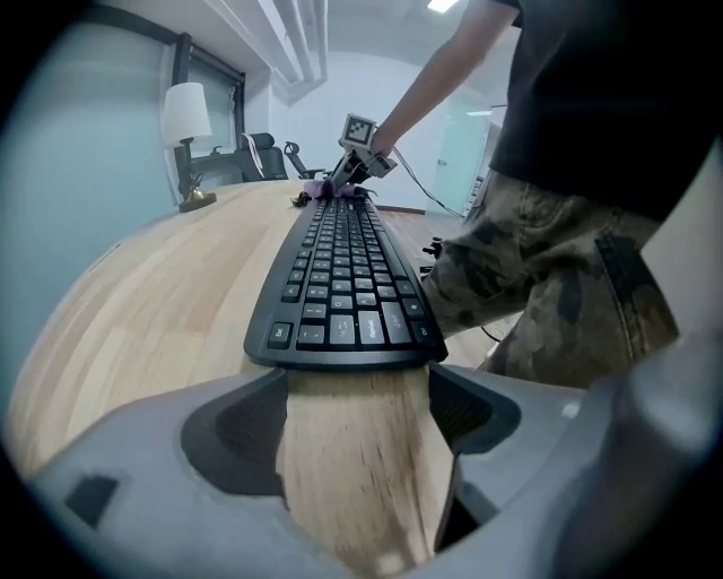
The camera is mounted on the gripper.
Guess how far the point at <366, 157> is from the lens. 0.326 m.
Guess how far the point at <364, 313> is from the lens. 0.123 m.
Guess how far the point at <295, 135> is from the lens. 1.863 m.
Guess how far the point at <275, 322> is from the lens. 0.102 m.
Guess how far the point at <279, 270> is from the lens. 0.118 m.
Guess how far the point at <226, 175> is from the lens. 1.160 m.
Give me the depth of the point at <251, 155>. 1.066 m.
